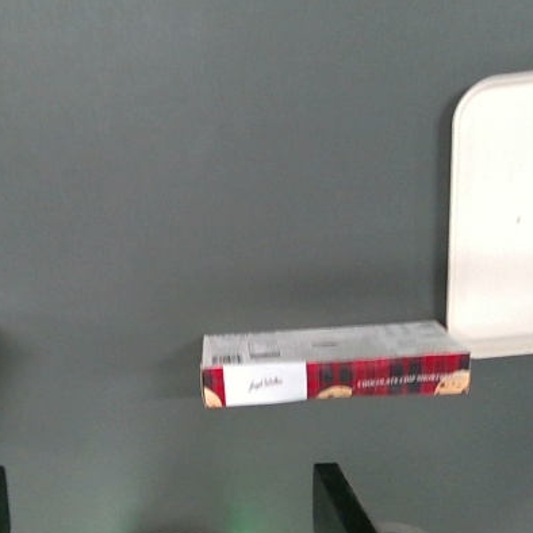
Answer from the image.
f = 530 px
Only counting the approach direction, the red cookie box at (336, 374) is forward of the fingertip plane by 292 millimetres.
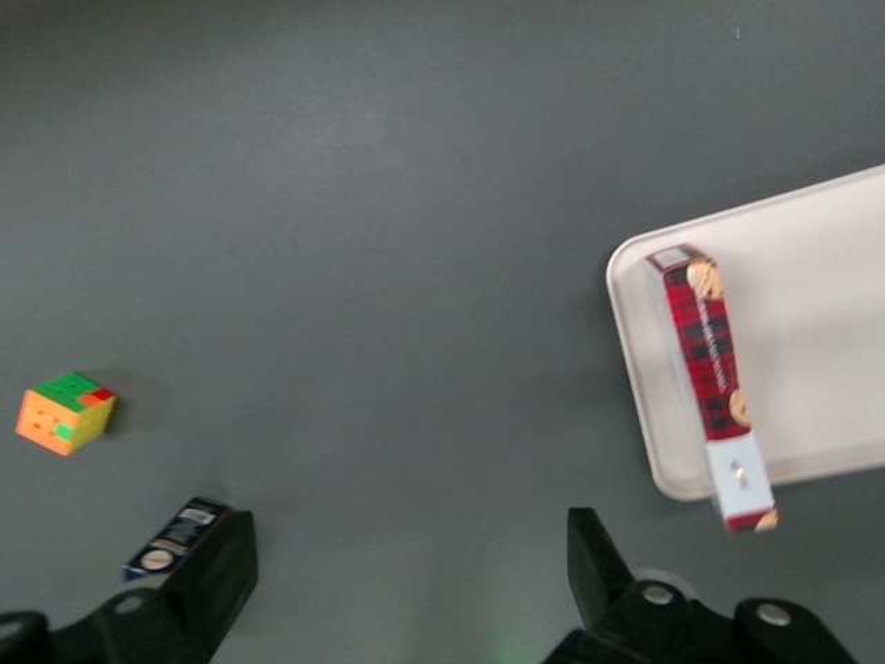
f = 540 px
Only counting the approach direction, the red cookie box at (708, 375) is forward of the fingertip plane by 225 millimetres.
